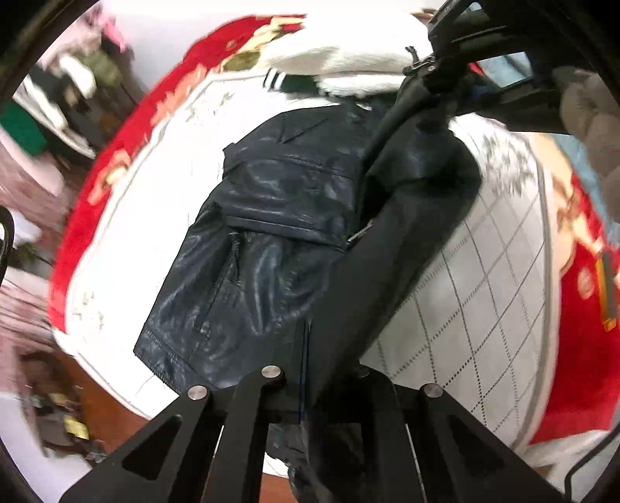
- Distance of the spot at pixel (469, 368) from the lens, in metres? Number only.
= 0.239
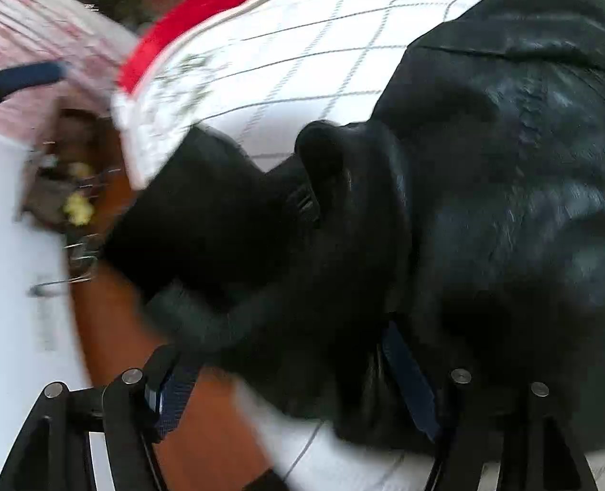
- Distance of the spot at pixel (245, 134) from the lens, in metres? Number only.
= 0.207
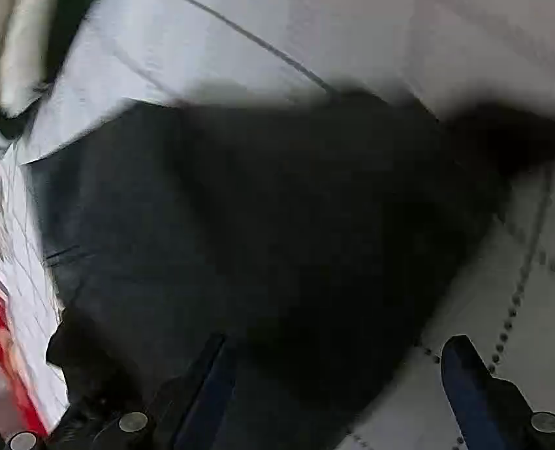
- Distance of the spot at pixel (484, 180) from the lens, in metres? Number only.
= 0.113
